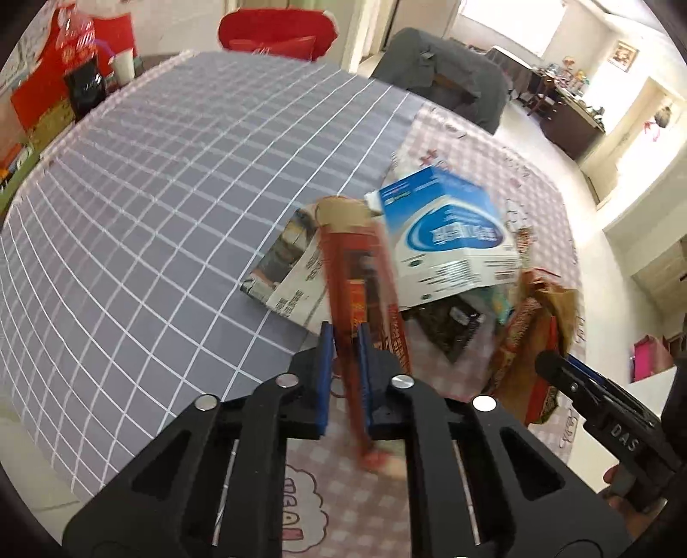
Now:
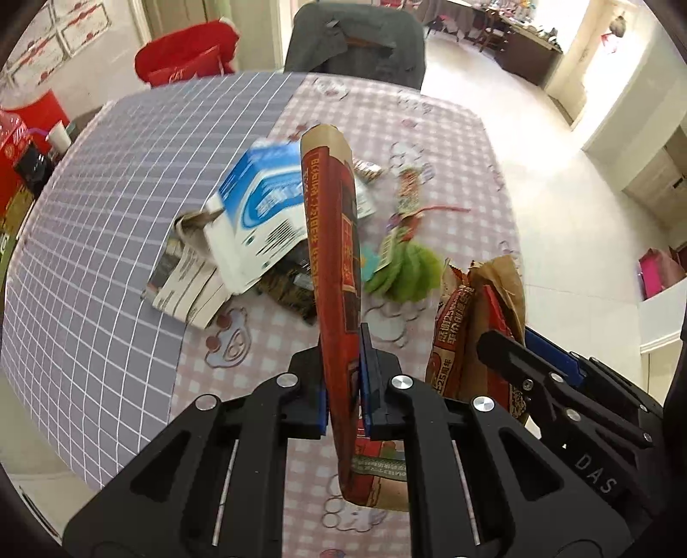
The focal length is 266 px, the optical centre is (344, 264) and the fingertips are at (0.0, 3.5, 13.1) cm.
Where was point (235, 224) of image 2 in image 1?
[396, 237]
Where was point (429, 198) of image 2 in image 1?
[535, 259]
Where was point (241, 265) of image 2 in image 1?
[397, 284]
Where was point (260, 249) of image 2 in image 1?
[426, 278]
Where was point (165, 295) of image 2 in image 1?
[288, 295]
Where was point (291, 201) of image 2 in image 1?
[474, 243]
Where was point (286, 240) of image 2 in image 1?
[460, 281]
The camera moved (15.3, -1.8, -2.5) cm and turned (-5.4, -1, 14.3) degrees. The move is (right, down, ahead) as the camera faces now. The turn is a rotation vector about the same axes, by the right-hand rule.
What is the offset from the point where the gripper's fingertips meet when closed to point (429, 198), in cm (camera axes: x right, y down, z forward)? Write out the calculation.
In image 1: (535, 259)
Lens distortion: too large to triangulate
Depth ≈ 32.4 cm
Right of the camera ≈ 10.9 cm
Down from the camera ≈ -8.5 cm
From the fingertips = (right, down, depth) - fingertips = (10.9, -8.5, 32.4) - (0.0, 3.5, 13.1) = (10.9, -12.0, 19.3) cm
Between the fingers? no
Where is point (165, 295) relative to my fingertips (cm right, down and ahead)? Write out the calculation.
In image 1: (288, 295)
Lens distortion: too large to triangulate
Depth ≈ 23.1 cm
Right of the camera ≈ -18.9 cm
Down from the camera ≈ 3.3 cm
From the fingertips = (right, down, depth) - fingertips = (-18.9, 3.3, 23.1) - (0.0, 3.5, 13.1) = (-18.9, -0.2, 10.0) cm
Between the fingers? no
